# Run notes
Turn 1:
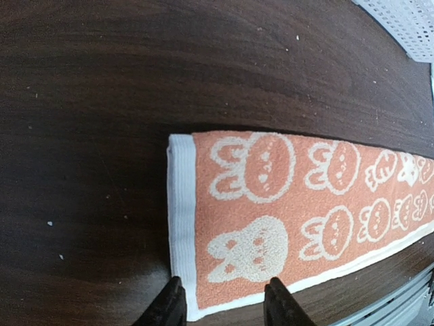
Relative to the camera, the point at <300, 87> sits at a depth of 17.2 cm.
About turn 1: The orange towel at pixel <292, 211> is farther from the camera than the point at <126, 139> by 3.5 cm.
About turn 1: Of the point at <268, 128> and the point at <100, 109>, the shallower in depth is the point at <100, 109>.
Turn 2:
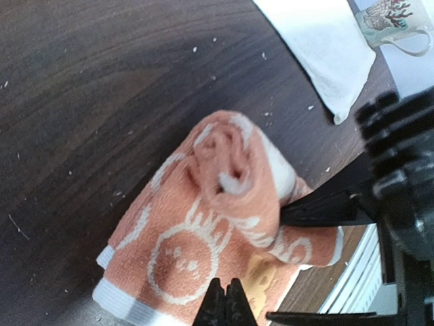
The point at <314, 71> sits 21.0 cm from the camera.
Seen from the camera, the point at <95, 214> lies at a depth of 11.2 cm.
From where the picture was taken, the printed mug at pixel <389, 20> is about 25.6 cm away.
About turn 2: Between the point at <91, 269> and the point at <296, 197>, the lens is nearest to the point at <91, 269>.
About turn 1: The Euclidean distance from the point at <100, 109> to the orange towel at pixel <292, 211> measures 14.7 cm.
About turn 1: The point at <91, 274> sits 11.9 cm from the camera.
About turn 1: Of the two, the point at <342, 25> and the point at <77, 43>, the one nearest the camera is the point at <77, 43>.
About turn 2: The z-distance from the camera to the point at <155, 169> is 13.2 cm.
